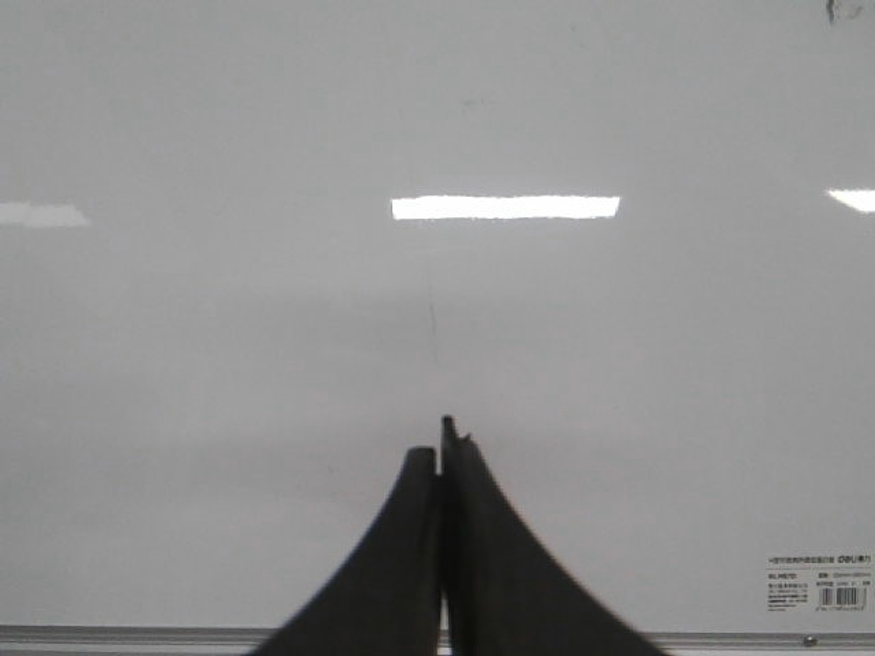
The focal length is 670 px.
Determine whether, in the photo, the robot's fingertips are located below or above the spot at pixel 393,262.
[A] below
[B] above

A

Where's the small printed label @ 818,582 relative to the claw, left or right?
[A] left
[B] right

B

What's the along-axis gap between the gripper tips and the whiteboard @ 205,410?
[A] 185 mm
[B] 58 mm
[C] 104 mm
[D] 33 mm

A

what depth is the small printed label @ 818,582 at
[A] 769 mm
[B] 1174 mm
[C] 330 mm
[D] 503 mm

C

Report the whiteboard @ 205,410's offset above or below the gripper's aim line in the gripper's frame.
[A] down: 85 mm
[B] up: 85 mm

A

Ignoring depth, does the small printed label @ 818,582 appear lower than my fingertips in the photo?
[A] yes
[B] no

A

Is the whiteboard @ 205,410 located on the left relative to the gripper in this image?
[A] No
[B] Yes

B

